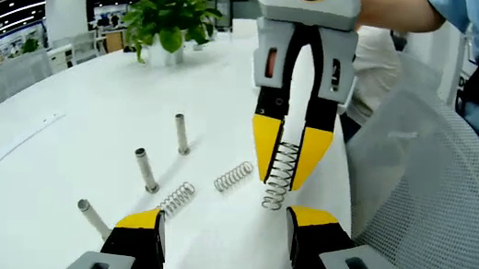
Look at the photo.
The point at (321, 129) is 116 mm above the table.
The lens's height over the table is 183 mm.
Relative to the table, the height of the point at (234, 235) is 0 mm.
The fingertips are 74 mm off the table.
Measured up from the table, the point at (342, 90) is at 141 mm.
